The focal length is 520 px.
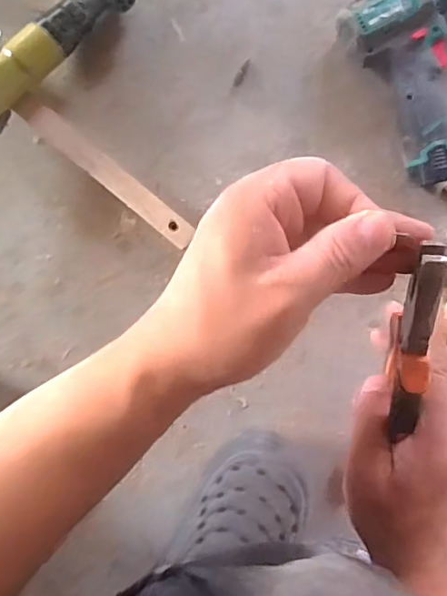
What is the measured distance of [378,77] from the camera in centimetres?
50.5

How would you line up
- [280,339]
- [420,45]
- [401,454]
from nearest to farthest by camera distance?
[280,339] < [401,454] < [420,45]

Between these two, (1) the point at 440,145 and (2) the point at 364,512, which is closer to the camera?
(2) the point at 364,512

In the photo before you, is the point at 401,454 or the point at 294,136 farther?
the point at 294,136

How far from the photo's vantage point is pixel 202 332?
223 mm

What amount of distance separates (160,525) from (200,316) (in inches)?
16.68

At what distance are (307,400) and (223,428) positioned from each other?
93 mm

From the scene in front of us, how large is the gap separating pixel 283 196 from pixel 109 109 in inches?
13.95

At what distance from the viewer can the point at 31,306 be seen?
558 mm

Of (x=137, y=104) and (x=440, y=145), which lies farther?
(x=137, y=104)

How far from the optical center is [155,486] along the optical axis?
1.883 ft

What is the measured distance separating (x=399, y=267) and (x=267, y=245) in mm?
86

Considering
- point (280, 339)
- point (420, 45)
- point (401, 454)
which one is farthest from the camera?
point (420, 45)

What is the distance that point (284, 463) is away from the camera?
509 mm

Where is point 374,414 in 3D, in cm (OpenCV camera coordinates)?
(9.6, 7.2, 32.4)

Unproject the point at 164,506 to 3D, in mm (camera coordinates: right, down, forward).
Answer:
(-57, 213, 576)

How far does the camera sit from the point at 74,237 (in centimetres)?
54.8

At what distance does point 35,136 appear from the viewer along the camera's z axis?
1.752ft

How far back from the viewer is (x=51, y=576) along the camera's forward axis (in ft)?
1.917

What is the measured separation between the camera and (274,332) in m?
0.223

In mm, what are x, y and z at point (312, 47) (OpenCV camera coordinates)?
(92, -261, 508)

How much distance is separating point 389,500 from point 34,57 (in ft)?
1.506

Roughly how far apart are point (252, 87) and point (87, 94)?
165mm
